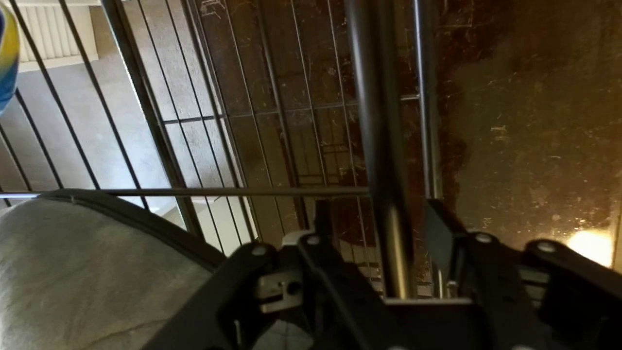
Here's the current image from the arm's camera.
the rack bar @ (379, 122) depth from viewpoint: 0.12 metres
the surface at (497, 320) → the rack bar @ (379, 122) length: 0.07 metres
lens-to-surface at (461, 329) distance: 0.09 metres
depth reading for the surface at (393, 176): 0.13 metres
